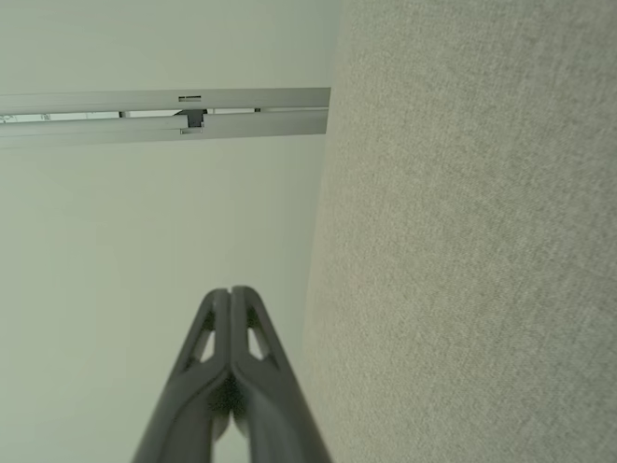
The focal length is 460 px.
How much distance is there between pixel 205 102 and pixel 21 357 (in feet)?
1.896

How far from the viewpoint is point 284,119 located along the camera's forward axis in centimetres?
69.1

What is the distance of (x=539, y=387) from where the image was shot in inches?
7.25

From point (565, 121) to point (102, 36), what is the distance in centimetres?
61.5

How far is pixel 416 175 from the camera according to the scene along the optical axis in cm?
27.1

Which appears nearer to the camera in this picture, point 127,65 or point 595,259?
point 595,259

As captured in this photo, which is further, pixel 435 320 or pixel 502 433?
pixel 435 320

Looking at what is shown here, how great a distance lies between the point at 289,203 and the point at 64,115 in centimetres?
37.3

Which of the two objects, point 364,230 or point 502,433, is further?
point 364,230

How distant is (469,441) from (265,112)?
1.816ft

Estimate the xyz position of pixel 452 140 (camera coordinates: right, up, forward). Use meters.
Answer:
(0.067, 0.043, 0.240)

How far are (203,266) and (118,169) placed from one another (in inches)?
8.65

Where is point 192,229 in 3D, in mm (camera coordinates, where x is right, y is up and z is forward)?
(-191, 5, 748)

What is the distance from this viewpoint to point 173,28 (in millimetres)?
620

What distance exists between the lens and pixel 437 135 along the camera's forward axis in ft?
0.830

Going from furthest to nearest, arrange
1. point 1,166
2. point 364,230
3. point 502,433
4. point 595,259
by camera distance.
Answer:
point 1,166 > point 364,230 > point 502,433 > point 595,259

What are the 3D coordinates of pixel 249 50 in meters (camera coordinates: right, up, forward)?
(-0.082, 0.248, 0.646)

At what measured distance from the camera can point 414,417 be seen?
0.272 m

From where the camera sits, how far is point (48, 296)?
0.728 m

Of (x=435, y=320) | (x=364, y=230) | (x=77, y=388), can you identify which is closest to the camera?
(x=435, y=320)

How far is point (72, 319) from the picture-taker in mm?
760

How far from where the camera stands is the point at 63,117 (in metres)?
0.644

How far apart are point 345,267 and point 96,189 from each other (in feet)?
1.556
